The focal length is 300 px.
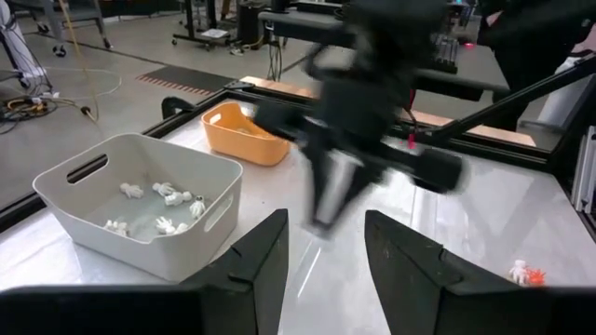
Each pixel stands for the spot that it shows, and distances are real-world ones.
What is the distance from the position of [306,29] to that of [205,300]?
1.026 m

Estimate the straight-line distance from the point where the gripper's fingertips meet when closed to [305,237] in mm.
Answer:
290

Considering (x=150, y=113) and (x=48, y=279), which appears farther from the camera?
(x=150, y=113)

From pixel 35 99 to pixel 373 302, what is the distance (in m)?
3.187

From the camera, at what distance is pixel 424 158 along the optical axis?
22.4 centimetres

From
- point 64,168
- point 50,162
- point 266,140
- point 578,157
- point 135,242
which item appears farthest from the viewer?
point 50,162

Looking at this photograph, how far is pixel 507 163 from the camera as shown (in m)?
0.587

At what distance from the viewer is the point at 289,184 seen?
48.0 cm

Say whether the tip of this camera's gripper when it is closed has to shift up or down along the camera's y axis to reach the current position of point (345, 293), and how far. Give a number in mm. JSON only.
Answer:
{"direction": "down", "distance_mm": 116}

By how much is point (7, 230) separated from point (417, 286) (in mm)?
483

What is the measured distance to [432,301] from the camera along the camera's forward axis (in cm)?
6.2

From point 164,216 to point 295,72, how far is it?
3.271m

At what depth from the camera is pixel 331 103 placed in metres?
0.214

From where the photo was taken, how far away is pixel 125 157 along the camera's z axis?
41.6 cm

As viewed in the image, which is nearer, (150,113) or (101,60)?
(150,113)

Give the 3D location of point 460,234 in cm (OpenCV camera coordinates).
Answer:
(22.3, 8.9, 41.9)

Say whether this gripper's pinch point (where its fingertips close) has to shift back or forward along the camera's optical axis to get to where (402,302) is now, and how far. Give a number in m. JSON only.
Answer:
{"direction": "back", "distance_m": 0.033}

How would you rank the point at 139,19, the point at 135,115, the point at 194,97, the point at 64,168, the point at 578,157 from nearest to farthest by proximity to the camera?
the point at 64,168 → the point at 578,157 → the point at 135,115 → the point at 194,97 → the point at 139,19

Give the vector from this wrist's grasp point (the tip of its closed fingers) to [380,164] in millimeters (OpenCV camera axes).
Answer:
(52, -24, 127)

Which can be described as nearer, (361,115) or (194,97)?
(361,115)

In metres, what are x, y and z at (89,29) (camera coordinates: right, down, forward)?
(-2.951, -1.974, 4.176)

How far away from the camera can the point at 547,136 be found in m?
0.656

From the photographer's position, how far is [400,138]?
635mm

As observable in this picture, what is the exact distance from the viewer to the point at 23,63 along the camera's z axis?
2667 mm

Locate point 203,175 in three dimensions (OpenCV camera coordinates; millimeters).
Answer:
(-130, 7, 402)

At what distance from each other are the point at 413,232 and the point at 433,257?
0.016m

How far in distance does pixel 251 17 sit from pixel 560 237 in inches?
171.85
